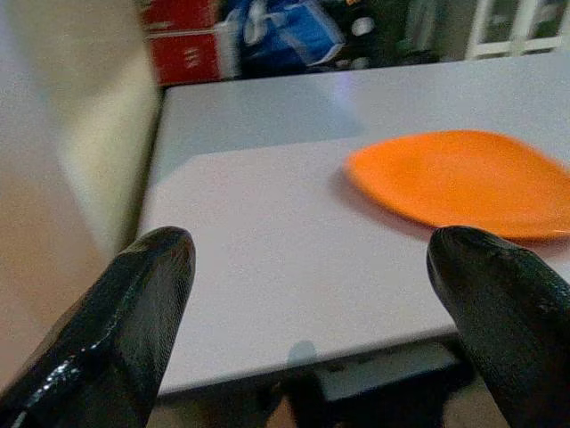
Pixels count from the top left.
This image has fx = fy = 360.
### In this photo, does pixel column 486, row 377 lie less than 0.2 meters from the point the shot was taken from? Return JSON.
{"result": true}

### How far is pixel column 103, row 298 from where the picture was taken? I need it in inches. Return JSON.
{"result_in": 2.5}

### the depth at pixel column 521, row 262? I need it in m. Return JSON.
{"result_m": 0.071}

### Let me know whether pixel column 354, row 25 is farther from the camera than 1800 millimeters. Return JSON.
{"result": false}

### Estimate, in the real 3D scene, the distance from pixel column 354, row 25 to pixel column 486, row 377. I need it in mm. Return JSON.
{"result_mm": 1180}

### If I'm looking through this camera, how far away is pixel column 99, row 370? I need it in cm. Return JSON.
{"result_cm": 5.5}

